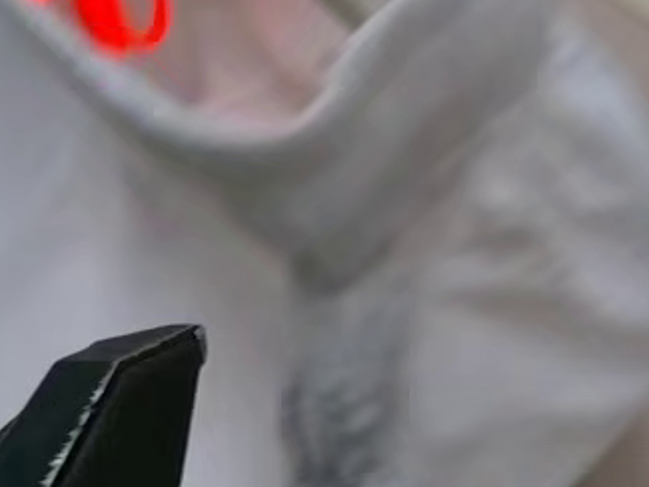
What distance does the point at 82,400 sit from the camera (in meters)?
0.072

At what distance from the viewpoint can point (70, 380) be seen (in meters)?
0.076

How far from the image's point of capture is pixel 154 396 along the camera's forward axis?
3.24 inches

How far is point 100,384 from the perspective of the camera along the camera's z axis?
74 millimetres

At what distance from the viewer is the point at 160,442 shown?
3.29 inches

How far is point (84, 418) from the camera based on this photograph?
0.069 meters

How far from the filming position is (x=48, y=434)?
0.222 feet
